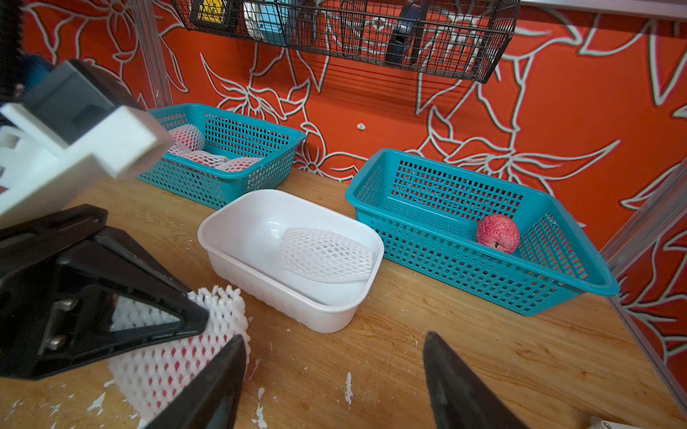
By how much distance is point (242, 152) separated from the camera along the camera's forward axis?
0.651 metres

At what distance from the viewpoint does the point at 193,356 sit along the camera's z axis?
166mm

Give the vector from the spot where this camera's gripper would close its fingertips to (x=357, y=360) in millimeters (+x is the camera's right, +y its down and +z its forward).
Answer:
(25, 117, 189)

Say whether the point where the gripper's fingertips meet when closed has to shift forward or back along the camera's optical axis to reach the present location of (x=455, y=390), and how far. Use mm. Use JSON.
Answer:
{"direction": "back", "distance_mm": 23}

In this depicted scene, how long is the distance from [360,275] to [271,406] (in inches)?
6.84

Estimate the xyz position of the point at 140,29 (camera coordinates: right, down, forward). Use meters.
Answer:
(-0.538, -0.460, 0.659)

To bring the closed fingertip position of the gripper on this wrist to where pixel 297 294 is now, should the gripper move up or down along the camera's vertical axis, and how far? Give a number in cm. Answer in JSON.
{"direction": "down", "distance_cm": 3.8}

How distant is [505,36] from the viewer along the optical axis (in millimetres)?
304

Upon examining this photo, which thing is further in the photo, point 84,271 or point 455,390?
point 84,271

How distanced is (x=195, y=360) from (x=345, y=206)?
41.7 cm

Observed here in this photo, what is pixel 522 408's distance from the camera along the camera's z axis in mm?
266

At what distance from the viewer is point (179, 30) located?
2.132ft

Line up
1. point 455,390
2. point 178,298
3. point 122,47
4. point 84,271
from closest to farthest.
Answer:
point 455,390 < point 84,271 < point 178,298 < point 122,47

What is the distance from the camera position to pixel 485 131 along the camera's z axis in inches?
19.78

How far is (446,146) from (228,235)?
1.578ft

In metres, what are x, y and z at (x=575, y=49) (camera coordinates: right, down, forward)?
(0.403, -0.249, 0.402)

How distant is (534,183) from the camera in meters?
0.515

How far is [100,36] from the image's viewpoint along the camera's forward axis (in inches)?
23.50

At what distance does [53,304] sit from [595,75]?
2.312 ft

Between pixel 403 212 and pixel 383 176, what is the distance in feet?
0.302

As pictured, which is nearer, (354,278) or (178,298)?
(178,298)

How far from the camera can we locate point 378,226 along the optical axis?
1.240ft

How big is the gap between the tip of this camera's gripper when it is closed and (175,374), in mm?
139

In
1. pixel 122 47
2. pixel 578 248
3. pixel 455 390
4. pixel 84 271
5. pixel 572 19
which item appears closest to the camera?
pixel 455 390

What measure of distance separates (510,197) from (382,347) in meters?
0.401

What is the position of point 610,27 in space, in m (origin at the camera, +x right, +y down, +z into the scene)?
(0.433, -0.266, 0.378)

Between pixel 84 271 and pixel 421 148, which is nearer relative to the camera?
pixel 84 271
